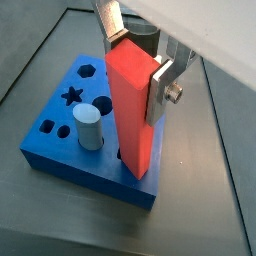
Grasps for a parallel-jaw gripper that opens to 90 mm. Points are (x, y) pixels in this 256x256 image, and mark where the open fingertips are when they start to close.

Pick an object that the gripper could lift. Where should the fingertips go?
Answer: [[69, 126], [109, 134]]

